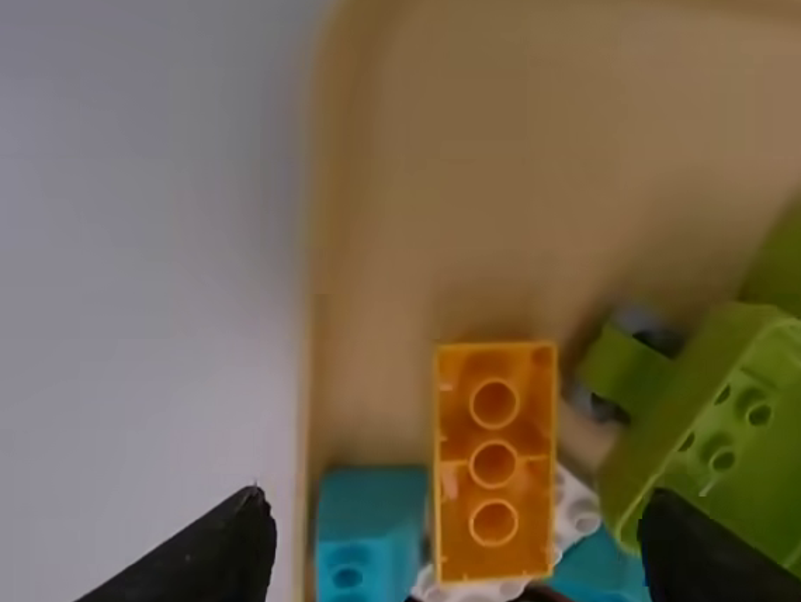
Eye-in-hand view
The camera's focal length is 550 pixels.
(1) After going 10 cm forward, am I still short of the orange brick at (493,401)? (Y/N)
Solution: N
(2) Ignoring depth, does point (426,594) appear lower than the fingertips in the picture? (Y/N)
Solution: Y
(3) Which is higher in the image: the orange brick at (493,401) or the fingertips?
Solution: the orange brick at (493,401)
